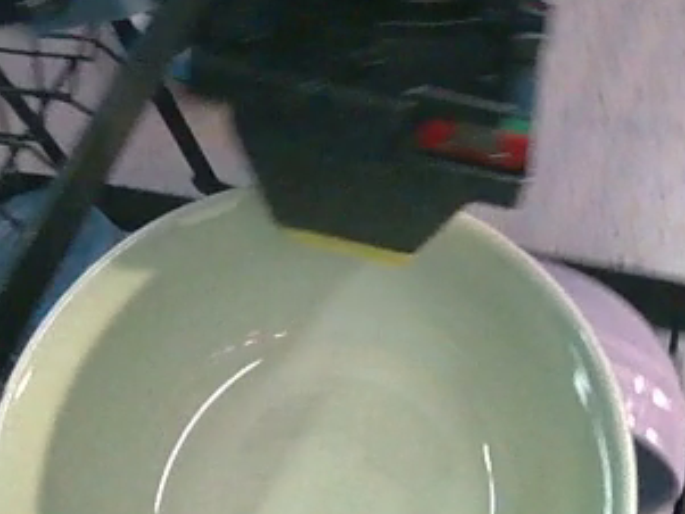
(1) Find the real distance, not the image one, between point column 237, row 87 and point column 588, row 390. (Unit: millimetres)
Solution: About 116 mm, straight-line.
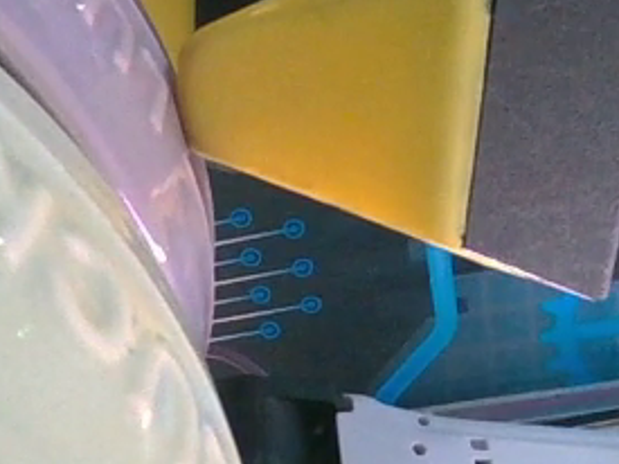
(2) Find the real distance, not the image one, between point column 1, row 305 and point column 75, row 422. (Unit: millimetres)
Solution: About 10 mm, straight-line.
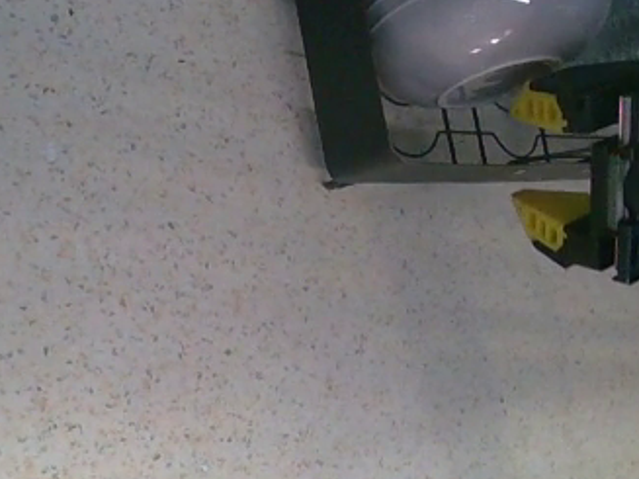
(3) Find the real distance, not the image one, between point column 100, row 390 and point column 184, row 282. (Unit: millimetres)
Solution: About 75 mm, straight-line.
